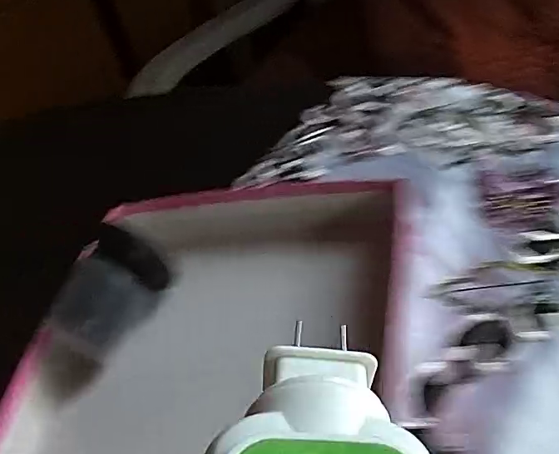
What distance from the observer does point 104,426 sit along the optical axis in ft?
0.755

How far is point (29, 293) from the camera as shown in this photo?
1.131 ft

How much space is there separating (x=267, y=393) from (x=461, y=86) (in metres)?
0.339

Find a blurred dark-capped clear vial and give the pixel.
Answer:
[101, 301]

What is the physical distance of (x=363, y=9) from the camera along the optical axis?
69.4 cm

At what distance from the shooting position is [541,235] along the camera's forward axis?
0.257 metres

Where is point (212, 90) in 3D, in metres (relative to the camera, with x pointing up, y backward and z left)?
(0.146, -0.523, 0.070)

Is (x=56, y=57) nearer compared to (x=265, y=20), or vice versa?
(x=265, y=20)

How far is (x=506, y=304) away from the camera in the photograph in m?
0.228

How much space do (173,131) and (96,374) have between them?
0.270m

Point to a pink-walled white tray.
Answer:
(383, 283)

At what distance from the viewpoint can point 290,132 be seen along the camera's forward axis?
1.312ft

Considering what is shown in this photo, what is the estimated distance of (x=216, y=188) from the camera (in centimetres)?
36.9

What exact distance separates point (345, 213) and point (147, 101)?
1.184 feet

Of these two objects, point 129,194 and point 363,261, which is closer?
point 363,261

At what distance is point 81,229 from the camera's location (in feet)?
1.263

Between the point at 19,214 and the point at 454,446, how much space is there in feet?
1.422

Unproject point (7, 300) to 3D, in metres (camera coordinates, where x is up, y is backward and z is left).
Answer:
(-0.044, -0.349, 0.208)

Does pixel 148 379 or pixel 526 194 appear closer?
pixel 148 379
